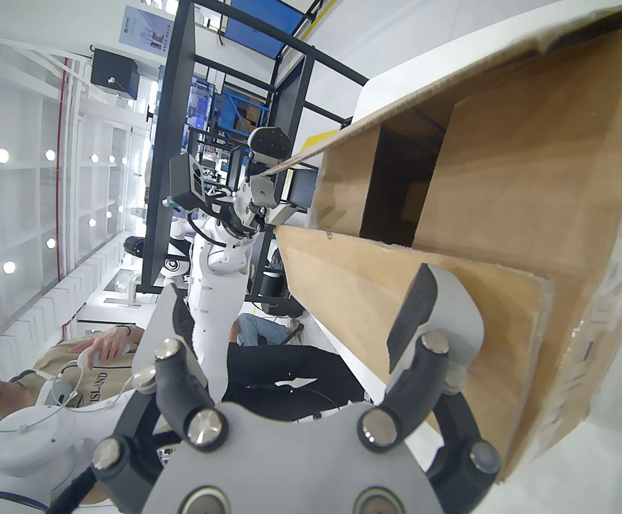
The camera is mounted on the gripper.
Prompt: Which is nearer in depth, pixel (x=282, y=416) or pixel (x=402, y=426)?
Response: Pixel (x=402, y=426)

Prompt: Say the depth of pixel (x=200, y=393).
Response: Roughly 7.1 centimetres

Prompt: Which lies at the greater depth: pixel (x=384, y=137) or pixel (x=407, y=381)?
Response: Pixel (x=384, y=137)

Prompt: Looking at this photo, what's the depth of pixel (x=418, y=153)?
Response: Roughly 25.6 centimetres

Prompt: Give me the depth of pixel (x=328, y=433).
Response: Roughly 6.0 centimetres

